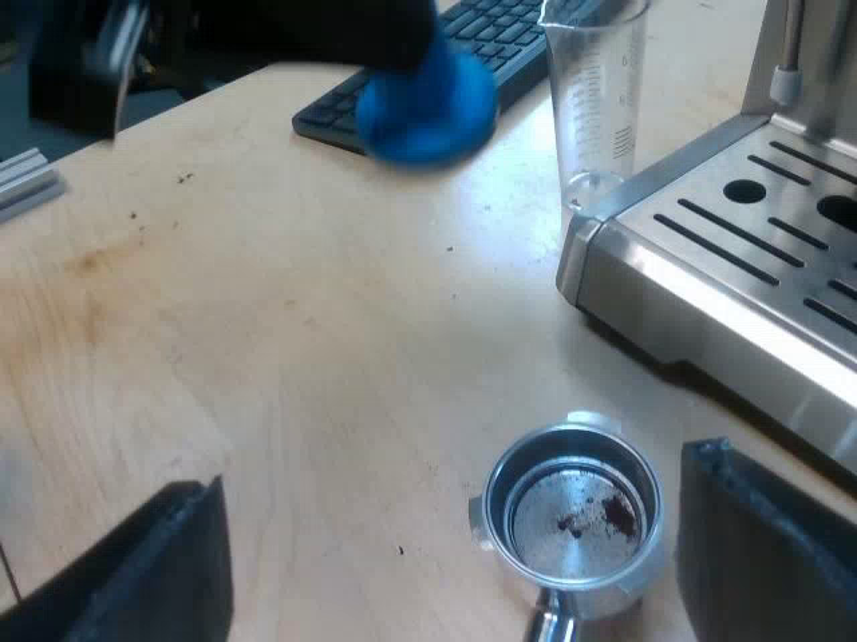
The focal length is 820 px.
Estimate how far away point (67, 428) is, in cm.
41.3
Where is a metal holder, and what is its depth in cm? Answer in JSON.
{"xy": [569, 507], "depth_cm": 28.8}
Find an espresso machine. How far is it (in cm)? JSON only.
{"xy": [718, 257], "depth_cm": 35.1}
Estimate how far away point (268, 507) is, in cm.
36.2
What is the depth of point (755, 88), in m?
0.419
